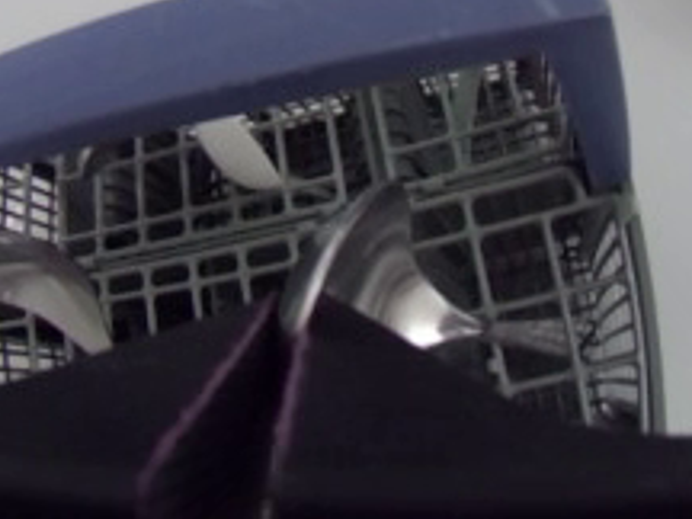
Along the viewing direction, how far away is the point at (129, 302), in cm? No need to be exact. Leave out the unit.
19
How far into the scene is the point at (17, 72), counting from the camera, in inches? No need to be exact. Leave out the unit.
4
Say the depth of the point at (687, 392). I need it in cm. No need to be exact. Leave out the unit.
26
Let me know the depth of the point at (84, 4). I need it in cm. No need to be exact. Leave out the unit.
37
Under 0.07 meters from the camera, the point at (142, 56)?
no
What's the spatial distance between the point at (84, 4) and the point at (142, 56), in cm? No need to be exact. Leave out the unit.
33
